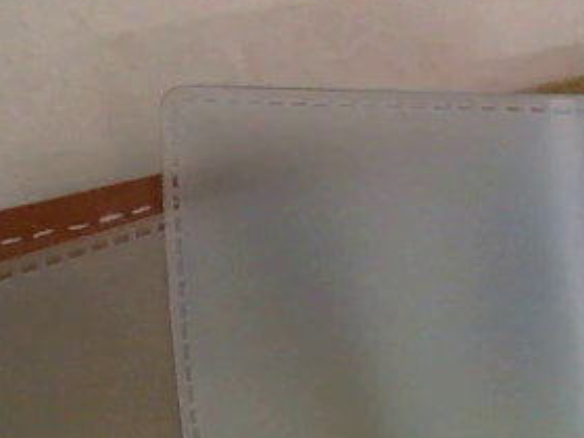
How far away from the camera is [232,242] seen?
0.278 ft

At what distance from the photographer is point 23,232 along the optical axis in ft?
0.278

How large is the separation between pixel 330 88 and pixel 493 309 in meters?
0.030

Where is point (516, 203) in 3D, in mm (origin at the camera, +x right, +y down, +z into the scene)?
(24, -2, 86)

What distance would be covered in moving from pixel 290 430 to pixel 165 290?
0.76 inches

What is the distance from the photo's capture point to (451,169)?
0.085 m

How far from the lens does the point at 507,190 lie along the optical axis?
8.5 cm

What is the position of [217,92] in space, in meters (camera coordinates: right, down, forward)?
(-0.007, -0.013, 0.088)

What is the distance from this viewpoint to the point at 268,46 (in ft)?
0.293

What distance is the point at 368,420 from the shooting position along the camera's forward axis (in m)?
0.086

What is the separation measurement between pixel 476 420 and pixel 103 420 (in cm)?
3.9

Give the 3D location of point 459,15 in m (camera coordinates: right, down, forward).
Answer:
(0.019, -0.023, 0.092)

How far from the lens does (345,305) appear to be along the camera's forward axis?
8.5cm

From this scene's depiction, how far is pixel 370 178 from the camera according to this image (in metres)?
0.085

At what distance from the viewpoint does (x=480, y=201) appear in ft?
0.280
